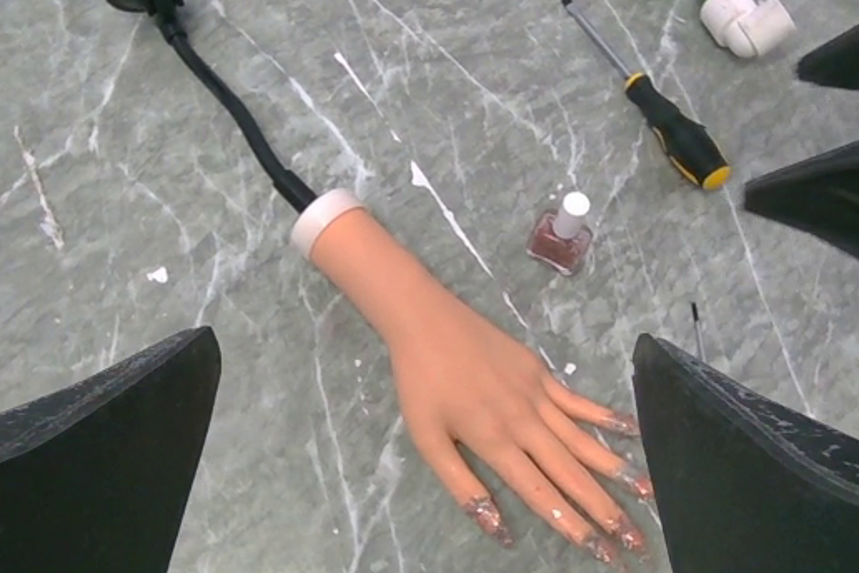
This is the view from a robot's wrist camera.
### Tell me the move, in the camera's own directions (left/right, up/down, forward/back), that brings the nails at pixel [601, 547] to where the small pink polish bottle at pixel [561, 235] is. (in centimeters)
left by 1.1 / up by 16.2 / forward by 6.8

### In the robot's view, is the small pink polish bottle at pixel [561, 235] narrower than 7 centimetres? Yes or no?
yes

